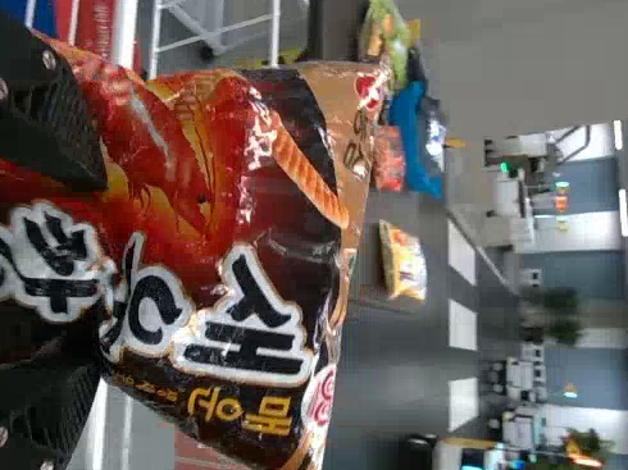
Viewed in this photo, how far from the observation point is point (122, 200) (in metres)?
0.157

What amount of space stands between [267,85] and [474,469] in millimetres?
3908

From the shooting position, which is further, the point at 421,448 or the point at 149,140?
the point at 421,448

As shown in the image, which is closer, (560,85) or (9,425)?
(9,425)

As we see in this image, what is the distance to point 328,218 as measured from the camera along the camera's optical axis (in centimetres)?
15.8

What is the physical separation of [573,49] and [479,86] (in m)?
0.301

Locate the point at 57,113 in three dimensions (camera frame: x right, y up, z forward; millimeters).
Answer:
(-67, 32, 130)

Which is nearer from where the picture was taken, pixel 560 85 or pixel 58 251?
pixel 58 251

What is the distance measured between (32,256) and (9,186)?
0.024 m

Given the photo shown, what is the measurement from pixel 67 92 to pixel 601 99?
202.2cm

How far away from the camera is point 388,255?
1.215 m

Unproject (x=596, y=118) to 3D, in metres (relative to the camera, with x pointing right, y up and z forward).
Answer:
(1.039, 0.430, 1.941)

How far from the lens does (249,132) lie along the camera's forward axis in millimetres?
148

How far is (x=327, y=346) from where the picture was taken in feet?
0.527

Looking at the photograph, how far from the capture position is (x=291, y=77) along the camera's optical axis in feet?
0.544

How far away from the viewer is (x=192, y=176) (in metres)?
0.153

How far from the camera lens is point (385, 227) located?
4.030 feet
